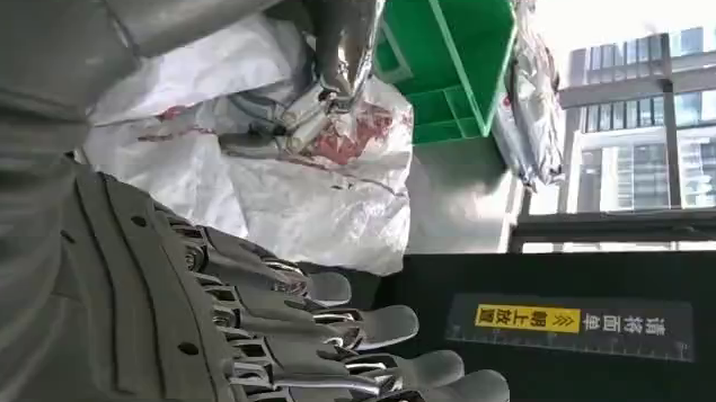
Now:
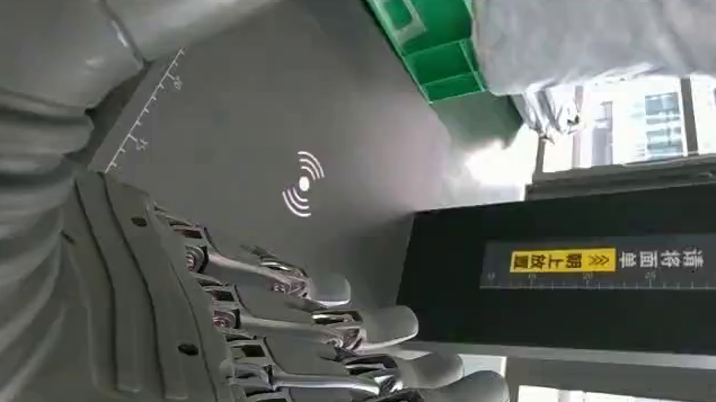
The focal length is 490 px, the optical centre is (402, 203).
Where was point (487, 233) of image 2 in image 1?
[456, 283]
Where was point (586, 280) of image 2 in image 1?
[550, 340]
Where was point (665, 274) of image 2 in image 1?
[627, 340]
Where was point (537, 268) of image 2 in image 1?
[502, 323]
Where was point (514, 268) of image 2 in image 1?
[479, 322]
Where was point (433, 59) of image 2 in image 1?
[419, 103]
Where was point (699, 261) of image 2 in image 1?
[661, 330]
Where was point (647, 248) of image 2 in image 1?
[611, 313]
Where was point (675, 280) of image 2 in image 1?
[636, 348]
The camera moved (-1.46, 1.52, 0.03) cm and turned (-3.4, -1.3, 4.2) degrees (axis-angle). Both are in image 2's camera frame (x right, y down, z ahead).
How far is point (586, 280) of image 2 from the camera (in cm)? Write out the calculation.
Match in image 1: (550, 340)
Lens distortion: small
With the camera's turn undone = (550, 340) rotated by (3.4, 1.3, -4.2) degrees = (569, 299)
Shift in y = 299 − 280 = 19 px
Pixels from centre = 299 − 203 = 96 px
Depth = (focal length × move down − pixels from centre × move ahead) / shift = (490 × 1.52 − 96 × 0.03) / 19 = (744.8 − 2.88) / 19 = 741.92 / 19 = 39.0 cm
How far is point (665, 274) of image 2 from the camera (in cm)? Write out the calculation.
Match in image 1: (627, 340)
Lens distortion: small
With the camera's turn undone = (627, 340) rotated by (3.4, 1.3, -4.2) degrees = (646, 293)
Shift in x = 646 − 665 = -19 px
Pixels from centre = 646 − 402 = 244 px
Depth = (focal length × move right − pixels from centre × move ahead) / shift = (490 × (-1.46) − 244 × 0.03) / (-19) = (-715.4 − 7.32) / (-19) = -722.72 / (-19) = 38.0 cm
